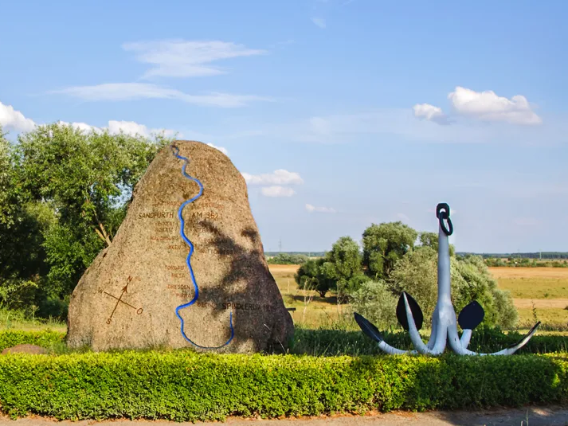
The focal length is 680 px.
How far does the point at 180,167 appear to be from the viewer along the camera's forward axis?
11.5m

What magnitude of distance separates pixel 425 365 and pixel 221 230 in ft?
12.2

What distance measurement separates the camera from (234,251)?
10.9 meters

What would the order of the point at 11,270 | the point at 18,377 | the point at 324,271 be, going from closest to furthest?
the point at 18,377 < the point at 11,270 < the point at 324,271

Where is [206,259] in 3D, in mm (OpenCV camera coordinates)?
(-1226, 745, 10766)

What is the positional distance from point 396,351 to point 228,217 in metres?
3.38

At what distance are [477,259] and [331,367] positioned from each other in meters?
28.4

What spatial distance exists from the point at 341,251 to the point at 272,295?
3760cm

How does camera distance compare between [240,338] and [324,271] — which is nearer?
[240,338]

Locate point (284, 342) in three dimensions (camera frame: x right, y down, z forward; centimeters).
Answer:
(-1, 207, 1097)

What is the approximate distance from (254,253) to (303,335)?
3161 mm

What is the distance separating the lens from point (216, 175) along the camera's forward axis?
455 inches

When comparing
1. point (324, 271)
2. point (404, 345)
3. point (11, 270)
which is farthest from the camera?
point (324, 271)

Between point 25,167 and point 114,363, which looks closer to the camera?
point 114,363

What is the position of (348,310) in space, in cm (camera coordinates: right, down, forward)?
(220, 339, 2406)

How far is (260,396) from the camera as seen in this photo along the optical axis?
884 cm

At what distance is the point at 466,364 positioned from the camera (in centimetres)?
975

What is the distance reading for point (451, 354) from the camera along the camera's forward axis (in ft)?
33.5

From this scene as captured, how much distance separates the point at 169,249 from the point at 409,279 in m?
20.1

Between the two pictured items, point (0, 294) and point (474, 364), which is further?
point (0, 294)

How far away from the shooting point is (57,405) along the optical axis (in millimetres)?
8548

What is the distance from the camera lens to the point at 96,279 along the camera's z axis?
10854 mm

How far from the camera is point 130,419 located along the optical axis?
865 cm
